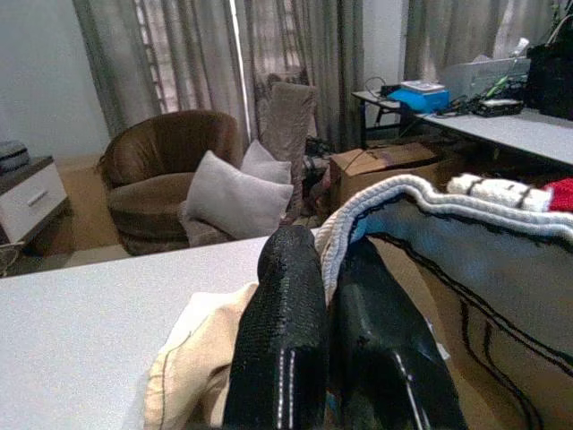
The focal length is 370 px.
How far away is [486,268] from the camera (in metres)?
0.079

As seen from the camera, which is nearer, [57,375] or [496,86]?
[57,375]

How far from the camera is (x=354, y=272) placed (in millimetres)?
70

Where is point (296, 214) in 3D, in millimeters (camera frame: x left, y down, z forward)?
(-35, 2, 1351)

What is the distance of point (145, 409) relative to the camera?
0.245 metres

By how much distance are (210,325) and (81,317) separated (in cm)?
30.7

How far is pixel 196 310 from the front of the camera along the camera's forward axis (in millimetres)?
438

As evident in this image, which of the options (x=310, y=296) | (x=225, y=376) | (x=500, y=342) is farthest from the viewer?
(x=225, y=376)

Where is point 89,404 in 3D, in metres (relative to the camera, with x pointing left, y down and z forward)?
(0.207, 0.200, 0.378)

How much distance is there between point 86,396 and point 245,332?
425mm

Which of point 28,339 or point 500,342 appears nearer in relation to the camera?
point 500,342

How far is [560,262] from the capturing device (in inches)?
2.67

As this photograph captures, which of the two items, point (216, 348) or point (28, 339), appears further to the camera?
point (28, 339)

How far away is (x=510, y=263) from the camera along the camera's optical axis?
7.4 cm

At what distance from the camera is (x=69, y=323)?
49.4 centimetres

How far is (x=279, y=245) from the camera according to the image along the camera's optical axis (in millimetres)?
75

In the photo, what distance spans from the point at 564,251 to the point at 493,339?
0.131ft

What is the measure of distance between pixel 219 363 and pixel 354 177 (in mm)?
1119

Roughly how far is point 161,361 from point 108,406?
151mm

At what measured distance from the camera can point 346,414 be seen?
2.54 inches

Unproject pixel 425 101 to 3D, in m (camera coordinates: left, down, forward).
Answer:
(-0.523, -0.424, 1.360)

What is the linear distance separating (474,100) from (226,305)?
1.363 m

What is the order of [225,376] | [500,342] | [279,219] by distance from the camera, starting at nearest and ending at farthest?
1. [500,342]
2. [225,376]
3. [279,219]
